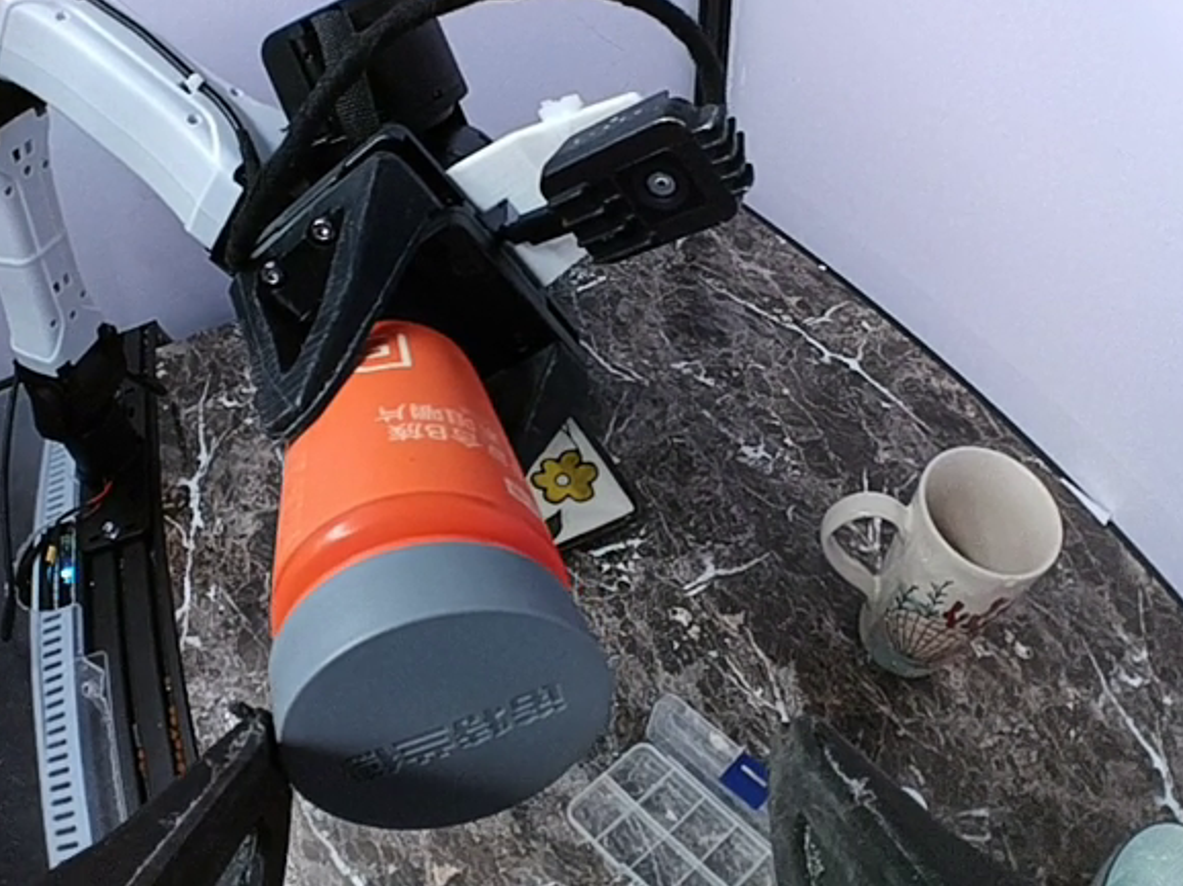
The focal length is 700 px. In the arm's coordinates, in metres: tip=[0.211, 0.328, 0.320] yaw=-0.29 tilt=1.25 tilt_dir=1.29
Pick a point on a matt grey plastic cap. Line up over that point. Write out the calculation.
Matt grey plastic cap: at (439, 678)
Spot straight below the gripper: (531, 774)
Offset right in the picture ≈ -0.012 m
Offset up in the picture ≈ 0.007 m
Picture right, in the arm's axes = (cos(yaw), sin(yaw)) = (cos(-0.29), sin(-0.29)) = (0.958, -0.286)
Picture up, in the arm's axes = (-sin(yaw), cos(yaw)) = (0.286, 0.958)
Move = offset right · picture right + offset up · picture up = -0.012 · (0.958, -0.286) + 0.007 · (0.286, 0.958) = (-0.009, 0.010) m
New position = tip + move = (0.211, 0.328) + (-0.009, 0.010) = (0.202, 0.338) m
Distance to move = √((-0.009)² + 0.010²) = 0.013 m
Lined up before the move (within 0.02 m)? 0.013 < 0.02, so yes
